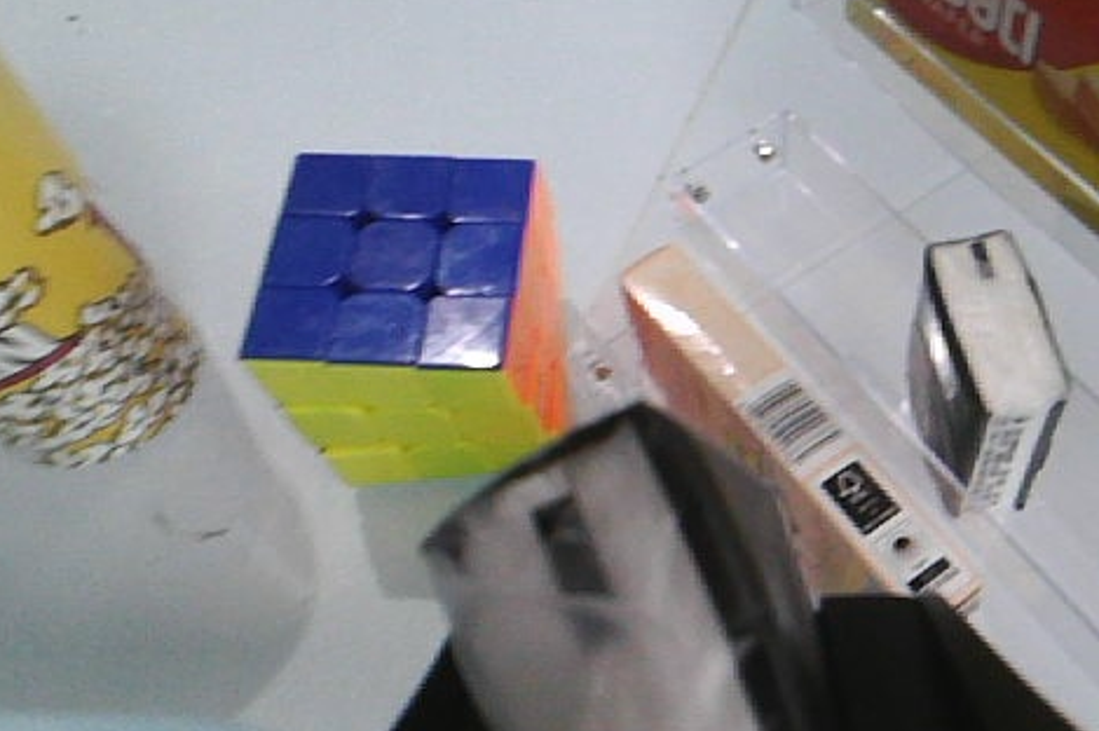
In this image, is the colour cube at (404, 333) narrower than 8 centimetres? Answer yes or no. No
